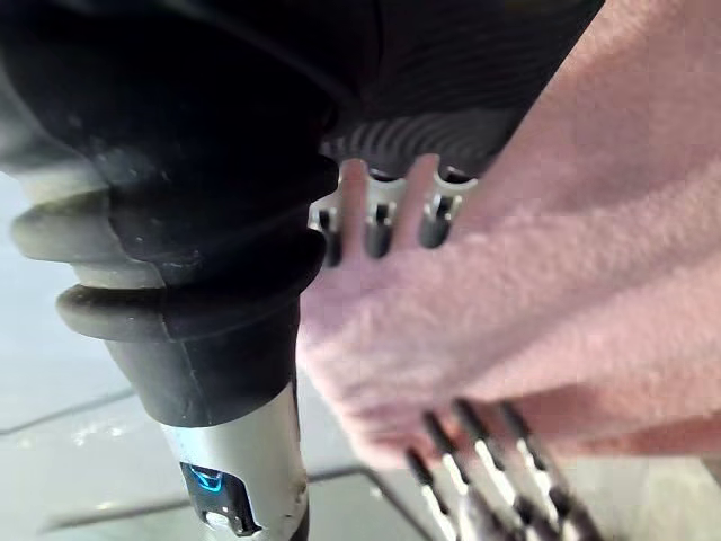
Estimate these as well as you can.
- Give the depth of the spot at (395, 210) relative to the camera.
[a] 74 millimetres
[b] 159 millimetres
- b
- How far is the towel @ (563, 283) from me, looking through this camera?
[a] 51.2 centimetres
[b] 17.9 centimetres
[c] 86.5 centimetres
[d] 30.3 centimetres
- b
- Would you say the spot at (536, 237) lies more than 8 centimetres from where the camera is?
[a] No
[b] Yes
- b
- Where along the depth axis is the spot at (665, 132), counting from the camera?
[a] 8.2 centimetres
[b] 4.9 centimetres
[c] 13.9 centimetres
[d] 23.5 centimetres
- c
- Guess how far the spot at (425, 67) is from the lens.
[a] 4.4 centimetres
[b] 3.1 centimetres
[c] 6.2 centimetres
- c
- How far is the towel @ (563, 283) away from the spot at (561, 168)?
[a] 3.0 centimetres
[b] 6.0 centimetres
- b
